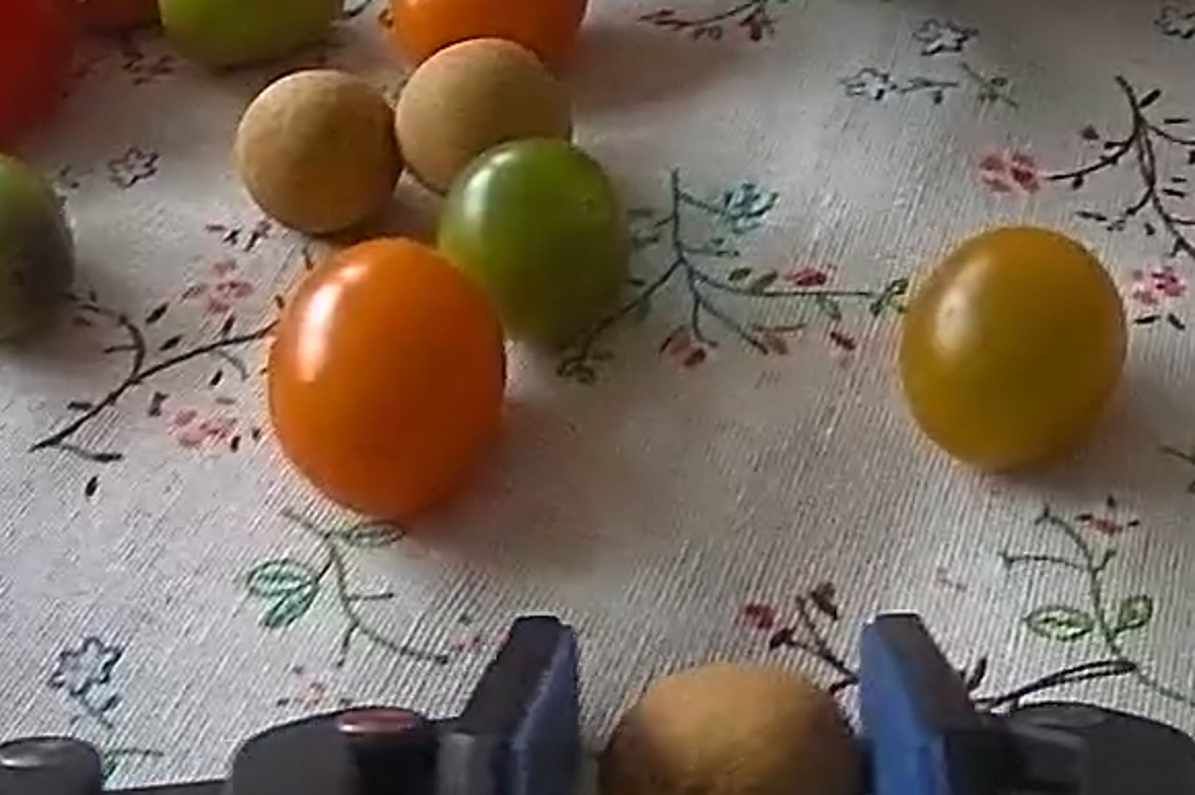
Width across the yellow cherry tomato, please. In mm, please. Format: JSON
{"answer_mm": 29}
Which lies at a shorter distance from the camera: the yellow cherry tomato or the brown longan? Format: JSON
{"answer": "brown longan"}
